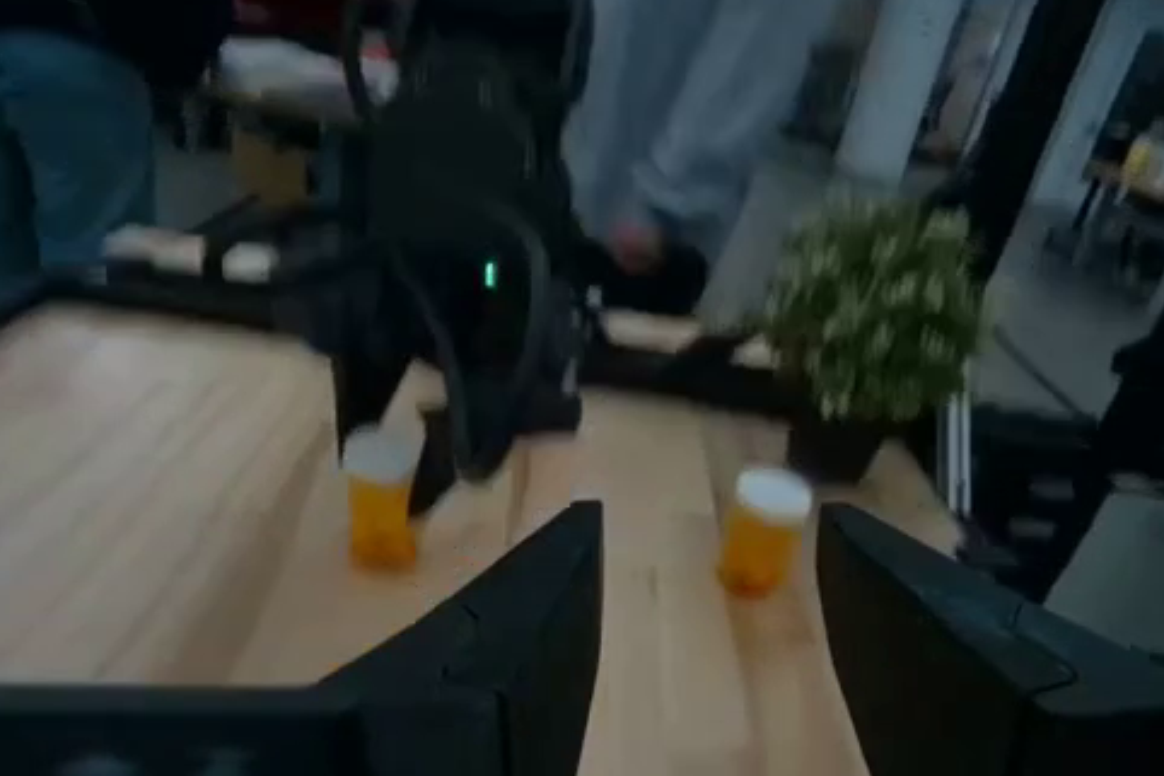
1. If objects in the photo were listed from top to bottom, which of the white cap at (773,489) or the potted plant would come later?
The white cap
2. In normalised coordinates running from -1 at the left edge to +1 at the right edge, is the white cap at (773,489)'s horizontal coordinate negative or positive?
Positive
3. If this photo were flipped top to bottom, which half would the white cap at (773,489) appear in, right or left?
Right
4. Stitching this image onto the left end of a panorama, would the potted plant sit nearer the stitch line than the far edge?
Yes
